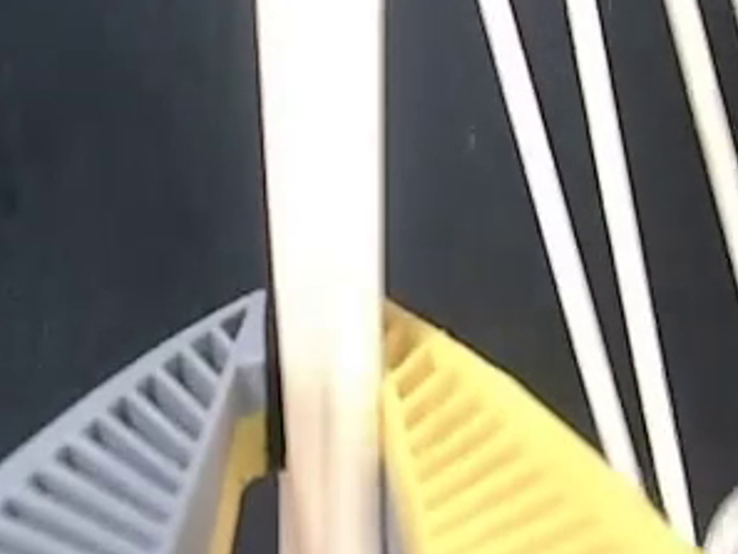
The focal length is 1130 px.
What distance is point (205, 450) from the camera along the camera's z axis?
10.5 centimetres

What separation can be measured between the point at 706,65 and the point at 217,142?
0.368 ft

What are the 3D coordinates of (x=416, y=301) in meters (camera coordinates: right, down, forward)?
(0.011, 0.005, 0.255)

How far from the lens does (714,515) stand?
0.261 metres

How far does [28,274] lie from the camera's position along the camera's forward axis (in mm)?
254

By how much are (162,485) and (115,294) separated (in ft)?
0.520

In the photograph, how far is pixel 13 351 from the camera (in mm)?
255

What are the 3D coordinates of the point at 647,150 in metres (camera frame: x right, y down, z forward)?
(0.063, -0.029, 0.255)

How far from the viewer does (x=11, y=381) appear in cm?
25.5

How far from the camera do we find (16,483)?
0.098 metres

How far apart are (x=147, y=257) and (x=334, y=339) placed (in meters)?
0.139

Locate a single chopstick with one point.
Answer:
(321, 21)

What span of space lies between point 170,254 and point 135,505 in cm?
15.9

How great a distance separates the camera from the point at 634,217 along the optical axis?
10.07 inches

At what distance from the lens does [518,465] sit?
105mm
